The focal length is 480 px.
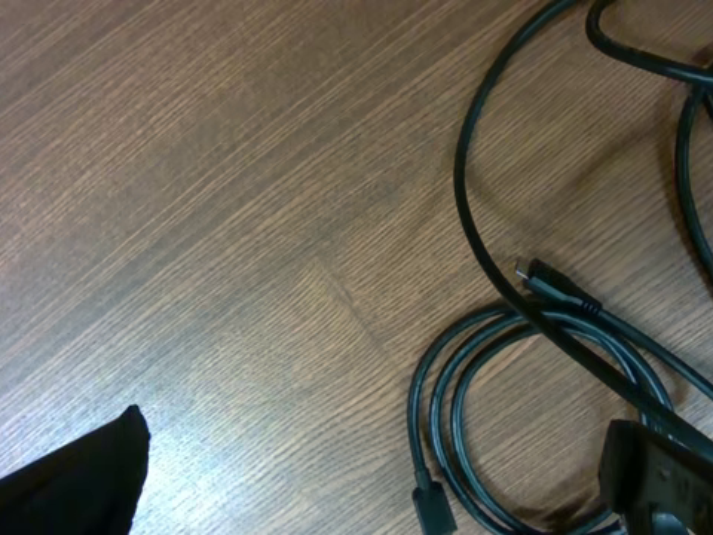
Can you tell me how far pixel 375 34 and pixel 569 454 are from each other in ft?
0.76

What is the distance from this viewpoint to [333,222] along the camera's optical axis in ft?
0.81

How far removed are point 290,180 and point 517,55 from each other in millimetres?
131

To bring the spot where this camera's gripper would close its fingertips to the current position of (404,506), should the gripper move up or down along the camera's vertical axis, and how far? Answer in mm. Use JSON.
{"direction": "down", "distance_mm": 82}

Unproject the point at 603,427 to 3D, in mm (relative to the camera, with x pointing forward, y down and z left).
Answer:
(222, 76, -118)

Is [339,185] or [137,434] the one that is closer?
[137,434]

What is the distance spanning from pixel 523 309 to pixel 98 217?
22.6cm

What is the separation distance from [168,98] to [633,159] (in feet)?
0.79

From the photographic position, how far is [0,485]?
0.07 m

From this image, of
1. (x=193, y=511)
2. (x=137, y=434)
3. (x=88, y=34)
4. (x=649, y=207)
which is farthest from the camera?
(x=88, y=34)

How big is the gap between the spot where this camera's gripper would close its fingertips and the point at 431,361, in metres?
0.14

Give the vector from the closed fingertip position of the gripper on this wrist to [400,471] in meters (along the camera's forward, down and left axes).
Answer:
(0.141, 0.066, -0.017)

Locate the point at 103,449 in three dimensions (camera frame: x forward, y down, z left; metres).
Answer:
(0.082, 0.030, 0.042)

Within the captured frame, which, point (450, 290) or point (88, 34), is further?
point (88, 34)

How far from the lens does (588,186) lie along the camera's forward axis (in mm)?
229

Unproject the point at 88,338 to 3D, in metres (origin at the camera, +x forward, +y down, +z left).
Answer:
(0.264, 0.038, 0.143)

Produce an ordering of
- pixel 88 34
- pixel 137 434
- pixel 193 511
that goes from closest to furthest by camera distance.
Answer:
pixel 137 434, pixel 193 511, pixel 88 34

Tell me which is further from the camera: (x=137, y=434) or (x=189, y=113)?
(x=189, y=113)

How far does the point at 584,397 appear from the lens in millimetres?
224

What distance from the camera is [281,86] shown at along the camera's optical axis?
0.836ft

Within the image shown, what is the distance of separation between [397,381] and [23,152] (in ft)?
0.79

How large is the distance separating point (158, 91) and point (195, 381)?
157mm

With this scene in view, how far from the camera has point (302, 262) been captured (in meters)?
0.25

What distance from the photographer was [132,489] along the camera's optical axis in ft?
0.30

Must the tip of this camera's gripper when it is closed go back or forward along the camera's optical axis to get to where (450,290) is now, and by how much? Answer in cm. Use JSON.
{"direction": "forward", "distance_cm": 14.2}

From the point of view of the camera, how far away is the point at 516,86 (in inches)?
9.31

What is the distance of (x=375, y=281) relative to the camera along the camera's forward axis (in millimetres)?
242
